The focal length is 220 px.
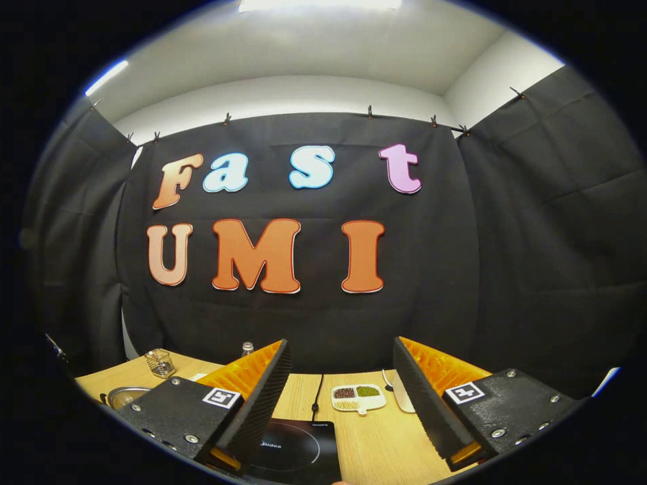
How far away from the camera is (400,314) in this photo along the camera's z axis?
2.407ft

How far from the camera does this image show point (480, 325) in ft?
2.30

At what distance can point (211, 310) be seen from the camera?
71.7 centimetres

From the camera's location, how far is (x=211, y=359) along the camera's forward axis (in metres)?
0.70

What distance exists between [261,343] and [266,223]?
1.688ft

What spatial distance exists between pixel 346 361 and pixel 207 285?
626 mm

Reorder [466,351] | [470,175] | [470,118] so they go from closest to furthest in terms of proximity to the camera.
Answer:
[466,351] < [470,175] < [470,118]

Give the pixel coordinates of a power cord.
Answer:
[315, 404]

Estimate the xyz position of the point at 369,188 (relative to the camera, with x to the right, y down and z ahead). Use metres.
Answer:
(0.182, -0.244, 0.822)

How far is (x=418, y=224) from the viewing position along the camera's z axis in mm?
804

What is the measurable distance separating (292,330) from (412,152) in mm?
1024

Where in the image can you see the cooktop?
(293, 455)

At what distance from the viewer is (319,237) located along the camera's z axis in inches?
30.65

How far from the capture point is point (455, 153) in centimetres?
88.8

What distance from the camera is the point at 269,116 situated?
901mm

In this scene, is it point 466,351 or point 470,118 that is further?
point 470,118

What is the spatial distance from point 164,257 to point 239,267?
36.5cm

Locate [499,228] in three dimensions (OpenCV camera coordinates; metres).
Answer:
(0.770, -0.076, 0.709)
